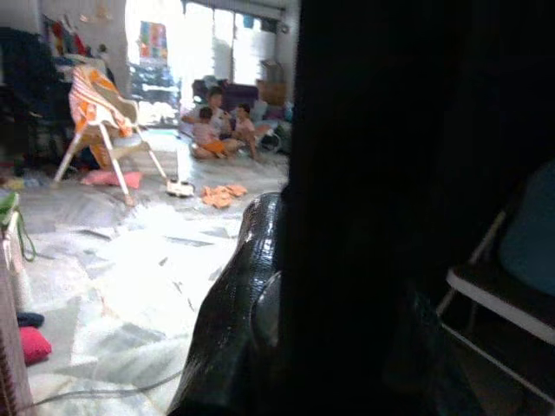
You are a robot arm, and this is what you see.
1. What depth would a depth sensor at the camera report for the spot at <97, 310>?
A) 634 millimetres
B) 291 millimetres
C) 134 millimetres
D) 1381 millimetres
D) 1381 millimetres
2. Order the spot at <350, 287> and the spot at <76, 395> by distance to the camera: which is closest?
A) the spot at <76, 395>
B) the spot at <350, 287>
B) the spot at <350, 287>
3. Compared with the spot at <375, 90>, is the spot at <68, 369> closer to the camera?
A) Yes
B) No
B) No
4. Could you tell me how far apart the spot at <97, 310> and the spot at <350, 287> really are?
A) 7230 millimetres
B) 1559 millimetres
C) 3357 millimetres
B) 1559 millimetres
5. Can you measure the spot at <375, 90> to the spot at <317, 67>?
9 millimetres
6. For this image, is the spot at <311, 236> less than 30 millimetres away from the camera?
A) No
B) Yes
A) No
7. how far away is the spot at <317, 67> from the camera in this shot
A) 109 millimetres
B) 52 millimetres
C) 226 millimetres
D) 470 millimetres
B) 52 millimetres
